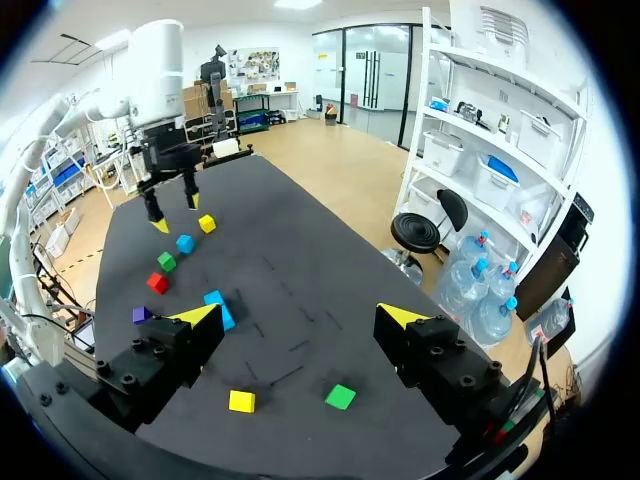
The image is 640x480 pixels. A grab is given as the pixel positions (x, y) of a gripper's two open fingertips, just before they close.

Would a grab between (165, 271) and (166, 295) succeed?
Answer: No

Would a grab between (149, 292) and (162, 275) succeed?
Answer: Yes

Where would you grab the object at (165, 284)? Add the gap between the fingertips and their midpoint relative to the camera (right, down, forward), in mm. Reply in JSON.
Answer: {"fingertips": [[146, 288], [173, 285]], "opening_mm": 76, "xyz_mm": [-312, 116, 359]}

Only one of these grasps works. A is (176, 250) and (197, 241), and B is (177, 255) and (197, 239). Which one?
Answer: A

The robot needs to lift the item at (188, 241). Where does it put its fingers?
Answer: [[176, 252], [197, 240]]

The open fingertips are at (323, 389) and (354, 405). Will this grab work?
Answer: Yes

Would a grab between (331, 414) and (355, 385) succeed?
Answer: Yes

